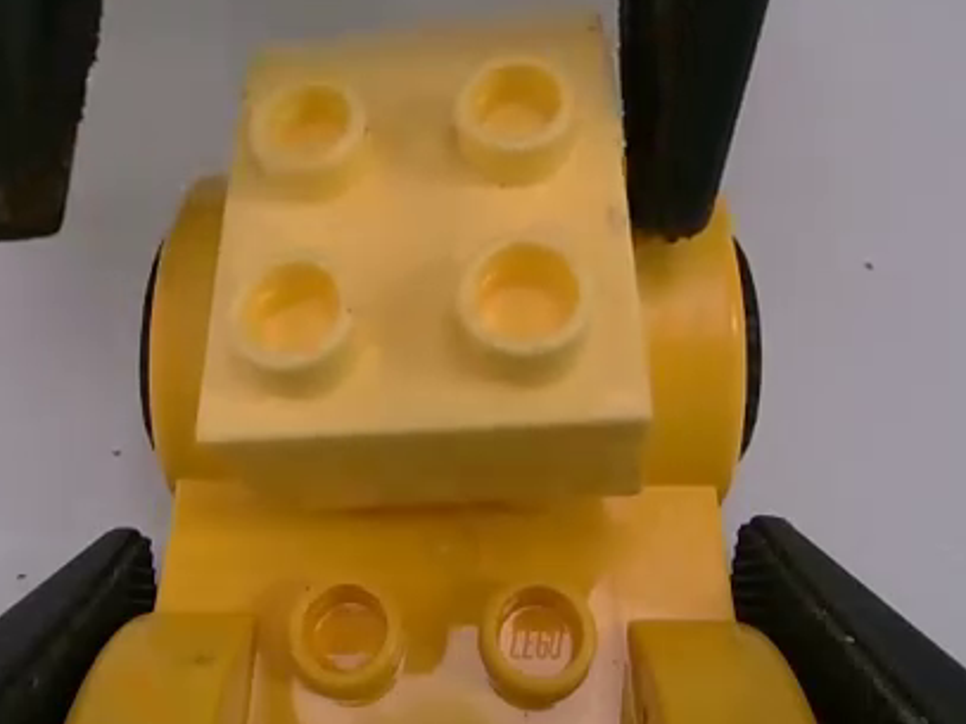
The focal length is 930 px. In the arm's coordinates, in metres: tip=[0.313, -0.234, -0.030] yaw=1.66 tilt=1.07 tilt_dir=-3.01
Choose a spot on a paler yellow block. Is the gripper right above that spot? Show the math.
Paler yellow block: at (430, 269)
Going straight down, the gripper lands at: (442, 577)
Error right in the picture ≈ 0.001 m
Error up in the picture ≈ 0.012 m
Picture right, in the arm's axes = (cos(yaw), sin(yaw)) = (cos(1.66), sin(1.66)) = (-0.089, 0.996)
Picture up, in the arm's axes = (-sin(yaw), cos(yaw)) = (-0.996, -0.089)
Move = error right × picture right + error up × picture up = 0.001 × (-0.089, 0.996) + 0.012 × (-0.996, -0.089) = (-0.012, 0.000) m
Target = tip + move = (0.313, -0.234) + (-0.012, 0.000) = (0.301, -0.234) m
Distance to move = √((-0.012)² + 0.000²) = 0.012 m
Lined up (within 0.02 m)? 0.012 < 0.02, so yes
